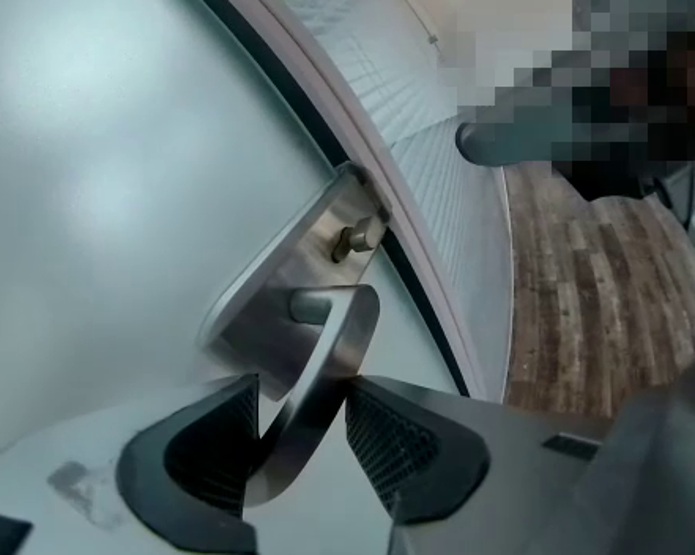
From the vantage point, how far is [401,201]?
240 millimetres

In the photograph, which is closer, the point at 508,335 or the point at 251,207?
the point at 251,207

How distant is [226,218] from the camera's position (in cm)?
13.7

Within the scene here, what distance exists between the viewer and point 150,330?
100 mm

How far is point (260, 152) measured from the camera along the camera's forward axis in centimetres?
15.8

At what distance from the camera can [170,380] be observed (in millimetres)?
106

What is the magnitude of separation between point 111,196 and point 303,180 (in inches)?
5.64

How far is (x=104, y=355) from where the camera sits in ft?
0.263

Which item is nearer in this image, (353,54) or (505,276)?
(353,54)

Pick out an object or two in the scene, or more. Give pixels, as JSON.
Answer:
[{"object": "rectangular metal plate", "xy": [286, 262]}]

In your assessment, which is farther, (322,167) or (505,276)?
(505,276)

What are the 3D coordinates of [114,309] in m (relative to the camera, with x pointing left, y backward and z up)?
(0.117, -0.086, -0.019)

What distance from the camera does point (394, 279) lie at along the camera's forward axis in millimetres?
275

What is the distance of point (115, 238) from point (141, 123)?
0.247 feet

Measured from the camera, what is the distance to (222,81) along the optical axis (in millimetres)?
133

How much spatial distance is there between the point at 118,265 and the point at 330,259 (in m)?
0.126

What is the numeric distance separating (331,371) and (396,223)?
0.602 ft

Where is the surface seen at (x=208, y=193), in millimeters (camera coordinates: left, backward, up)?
(87, -128, 54)
